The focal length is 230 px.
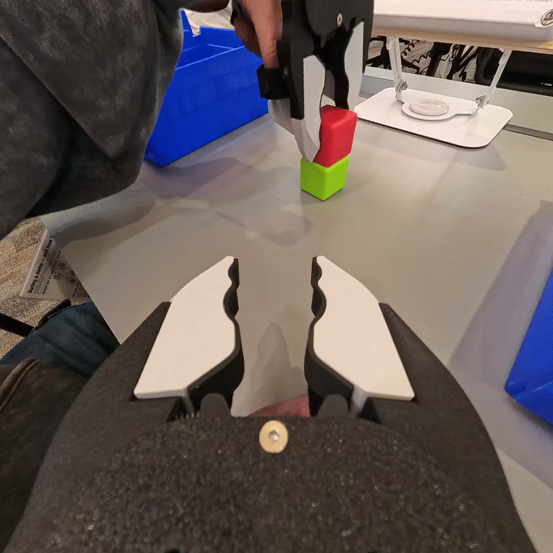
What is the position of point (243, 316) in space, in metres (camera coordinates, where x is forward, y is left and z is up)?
(0.203, 0.029, -0.035)

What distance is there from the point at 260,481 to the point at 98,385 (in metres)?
0.049

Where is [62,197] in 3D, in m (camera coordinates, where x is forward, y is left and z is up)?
(0.248, 0.229, 0.085)

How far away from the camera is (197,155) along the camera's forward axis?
37.3cm

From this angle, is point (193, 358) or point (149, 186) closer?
point (193, 358)

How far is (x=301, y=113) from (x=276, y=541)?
0.250 m

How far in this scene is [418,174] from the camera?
1.012 ft

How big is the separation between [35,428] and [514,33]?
63.6cm

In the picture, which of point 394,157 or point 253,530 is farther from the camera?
point 394,157

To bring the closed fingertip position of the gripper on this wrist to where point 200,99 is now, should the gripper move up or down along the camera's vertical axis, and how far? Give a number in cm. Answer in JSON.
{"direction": "up", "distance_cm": 24.8}

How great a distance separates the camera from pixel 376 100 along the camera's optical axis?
444 millimetres

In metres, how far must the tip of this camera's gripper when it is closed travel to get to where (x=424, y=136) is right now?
0.379

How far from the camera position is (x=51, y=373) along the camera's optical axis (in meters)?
0.287

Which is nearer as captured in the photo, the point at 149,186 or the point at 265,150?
the point at 149,186

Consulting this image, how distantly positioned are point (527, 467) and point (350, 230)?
212 mm

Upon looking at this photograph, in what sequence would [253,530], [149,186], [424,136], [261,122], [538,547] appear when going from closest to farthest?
[253,530] < [538,547] < [149,186] < [424,136] < [261,122]

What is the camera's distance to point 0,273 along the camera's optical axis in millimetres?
1217

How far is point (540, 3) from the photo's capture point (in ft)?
0.740

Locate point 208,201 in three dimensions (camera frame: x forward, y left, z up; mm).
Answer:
(302, 88, 98)

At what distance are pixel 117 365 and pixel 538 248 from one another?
345 millimetres

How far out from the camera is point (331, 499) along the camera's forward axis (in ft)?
0.135

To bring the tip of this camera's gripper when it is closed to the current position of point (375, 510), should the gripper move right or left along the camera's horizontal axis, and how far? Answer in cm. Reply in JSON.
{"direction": "right", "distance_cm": 1.8}

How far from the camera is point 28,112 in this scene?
0.168 m

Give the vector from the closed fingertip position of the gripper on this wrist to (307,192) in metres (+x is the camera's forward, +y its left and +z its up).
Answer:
(0.152, -0.040, 0.098)

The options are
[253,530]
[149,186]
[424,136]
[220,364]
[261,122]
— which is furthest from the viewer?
[261,122]

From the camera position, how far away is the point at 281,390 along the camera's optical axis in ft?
0.548

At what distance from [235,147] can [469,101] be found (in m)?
0.428
